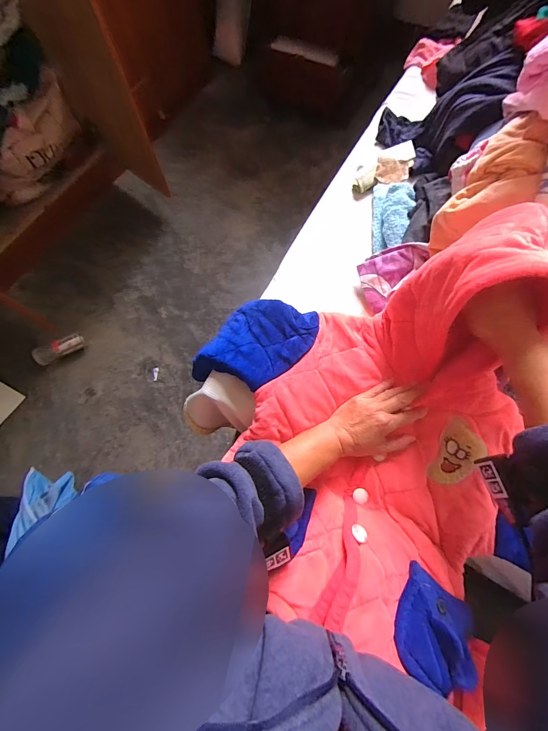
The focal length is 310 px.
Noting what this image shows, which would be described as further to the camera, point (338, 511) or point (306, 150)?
point (306, 150)

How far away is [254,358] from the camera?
1.608ft

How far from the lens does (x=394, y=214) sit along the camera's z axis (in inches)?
21.58

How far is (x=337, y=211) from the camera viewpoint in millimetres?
636

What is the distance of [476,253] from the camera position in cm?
34.3

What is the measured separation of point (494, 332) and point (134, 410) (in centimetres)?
94.4

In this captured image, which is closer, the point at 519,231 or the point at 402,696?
the point at 402,696

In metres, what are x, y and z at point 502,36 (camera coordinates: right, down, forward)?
(0.402, -0.578, 0.552)

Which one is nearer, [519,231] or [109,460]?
[519,231]

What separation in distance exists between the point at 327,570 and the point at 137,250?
120.4cm

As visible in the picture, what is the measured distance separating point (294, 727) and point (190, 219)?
53.81 inches

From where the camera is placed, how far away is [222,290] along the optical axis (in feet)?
3.653

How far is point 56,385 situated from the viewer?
1.007 meters

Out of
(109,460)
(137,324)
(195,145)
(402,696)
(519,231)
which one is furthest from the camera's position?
(195,145)

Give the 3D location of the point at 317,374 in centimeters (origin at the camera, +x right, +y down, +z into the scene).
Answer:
(6.7, 1.3, 48.4)

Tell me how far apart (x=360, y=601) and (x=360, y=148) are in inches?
31.74

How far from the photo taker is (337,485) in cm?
46.8

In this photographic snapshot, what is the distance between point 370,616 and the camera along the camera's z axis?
0.336 m

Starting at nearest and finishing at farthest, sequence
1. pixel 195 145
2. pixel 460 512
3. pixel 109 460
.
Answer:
1. pixel 460 512
2. pixel 109 460
3. pixel 195 145

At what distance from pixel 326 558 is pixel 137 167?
1.447 metres

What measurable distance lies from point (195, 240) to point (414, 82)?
80.3 cm

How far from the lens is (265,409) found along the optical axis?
0.467 m

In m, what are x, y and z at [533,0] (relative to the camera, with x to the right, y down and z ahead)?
(0.433, -0.609, 0.524)
